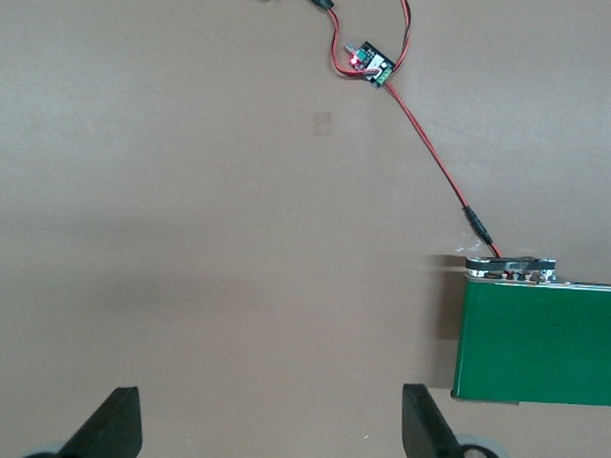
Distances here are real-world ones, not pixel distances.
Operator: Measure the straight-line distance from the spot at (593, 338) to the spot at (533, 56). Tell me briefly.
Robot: Close to 356 mm.
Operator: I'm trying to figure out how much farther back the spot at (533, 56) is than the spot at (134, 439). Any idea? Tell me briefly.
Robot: Around 414 mm deeper.
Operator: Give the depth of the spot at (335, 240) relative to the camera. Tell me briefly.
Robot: Its depth is about 589 mm.
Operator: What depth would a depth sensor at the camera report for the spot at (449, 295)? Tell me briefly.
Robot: 602 mm.
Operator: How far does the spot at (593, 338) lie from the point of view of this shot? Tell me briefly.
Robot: Somewhere near 540 mm.
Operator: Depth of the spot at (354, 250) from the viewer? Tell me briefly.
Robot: The spot at (354, 250) sits about 592 mm away.
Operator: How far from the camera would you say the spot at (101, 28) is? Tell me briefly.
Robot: The spot at (101, 28) sits about 546 mm away.
